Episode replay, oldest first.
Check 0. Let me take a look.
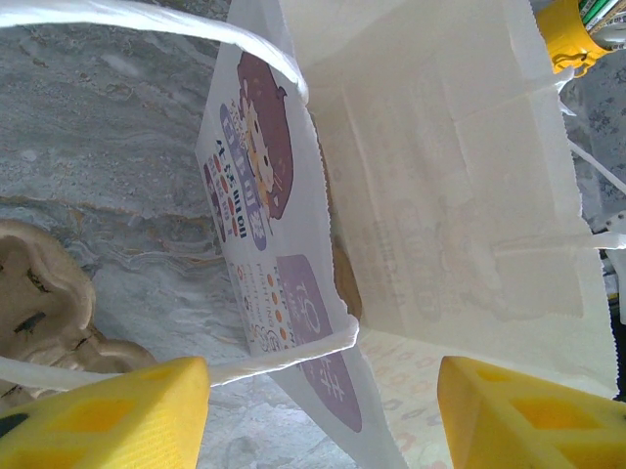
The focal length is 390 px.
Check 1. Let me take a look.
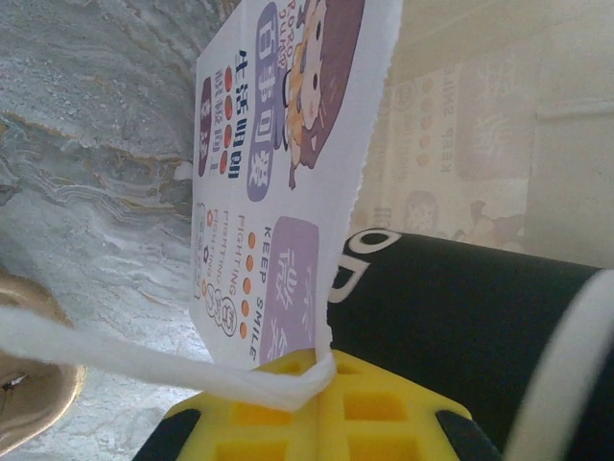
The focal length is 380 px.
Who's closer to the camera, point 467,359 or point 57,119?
point 467,359
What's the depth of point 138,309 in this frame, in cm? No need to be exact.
32cm
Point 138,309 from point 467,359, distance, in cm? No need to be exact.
29cm
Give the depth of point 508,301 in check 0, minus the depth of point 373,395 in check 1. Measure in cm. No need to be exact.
15cm
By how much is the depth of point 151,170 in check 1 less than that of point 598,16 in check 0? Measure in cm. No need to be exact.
11cm
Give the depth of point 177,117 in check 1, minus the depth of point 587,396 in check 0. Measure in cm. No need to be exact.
26cm
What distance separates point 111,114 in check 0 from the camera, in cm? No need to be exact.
35cm
